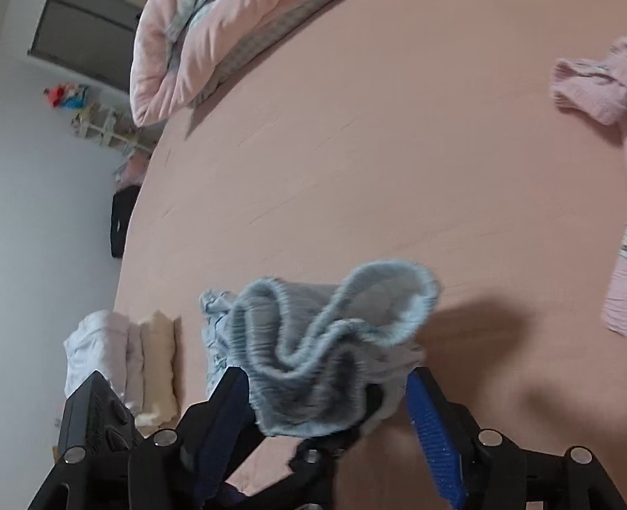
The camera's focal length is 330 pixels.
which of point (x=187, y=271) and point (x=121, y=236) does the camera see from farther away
Point (x=121, y=236).
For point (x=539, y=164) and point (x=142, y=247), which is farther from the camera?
Point (x=142, y=247).
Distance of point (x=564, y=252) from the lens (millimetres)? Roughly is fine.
177 mm.
